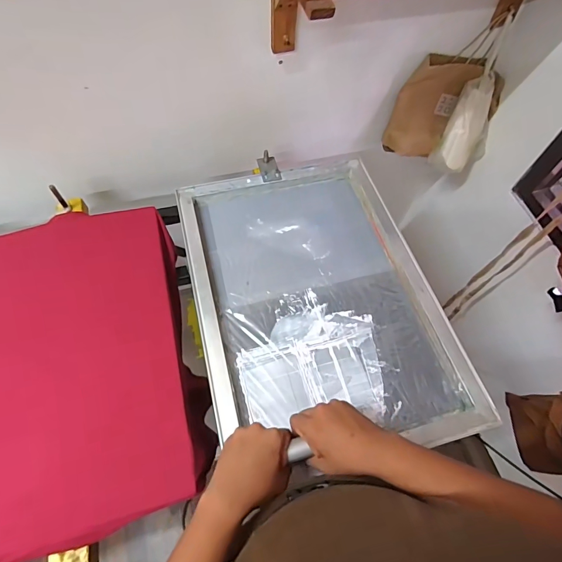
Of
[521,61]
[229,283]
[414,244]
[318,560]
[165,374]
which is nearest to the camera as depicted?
[318,560]

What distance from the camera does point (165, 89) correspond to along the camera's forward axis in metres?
0.875

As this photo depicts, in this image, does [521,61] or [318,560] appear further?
[521,61]

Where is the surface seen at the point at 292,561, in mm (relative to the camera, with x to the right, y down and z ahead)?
(9, 224, 295)

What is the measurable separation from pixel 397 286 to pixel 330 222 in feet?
0.690

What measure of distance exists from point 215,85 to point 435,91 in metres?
0.559

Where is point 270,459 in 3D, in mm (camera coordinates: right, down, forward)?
(-14, 226, 465)

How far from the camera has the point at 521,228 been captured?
1.010m

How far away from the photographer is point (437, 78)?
911 mm

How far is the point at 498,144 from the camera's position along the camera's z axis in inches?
40.19

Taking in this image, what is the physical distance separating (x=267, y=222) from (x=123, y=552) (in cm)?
119.8

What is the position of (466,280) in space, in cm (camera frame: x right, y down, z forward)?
(65.3, -0.1, 129.2)

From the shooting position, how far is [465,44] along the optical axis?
91.7cm

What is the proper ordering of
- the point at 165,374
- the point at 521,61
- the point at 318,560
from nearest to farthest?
the point at 318,560, the point at 165,374, the point at 521,61

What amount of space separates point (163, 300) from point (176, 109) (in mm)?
501

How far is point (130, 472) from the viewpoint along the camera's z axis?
2.001 feet

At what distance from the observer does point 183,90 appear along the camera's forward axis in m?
0.885

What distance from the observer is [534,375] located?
1.111m

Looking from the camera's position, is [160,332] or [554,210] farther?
[554,210]

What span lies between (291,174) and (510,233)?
0.668m

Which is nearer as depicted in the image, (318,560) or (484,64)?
(318,560)

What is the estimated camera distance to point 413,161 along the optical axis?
1.095 meters

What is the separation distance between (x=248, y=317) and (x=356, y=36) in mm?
699
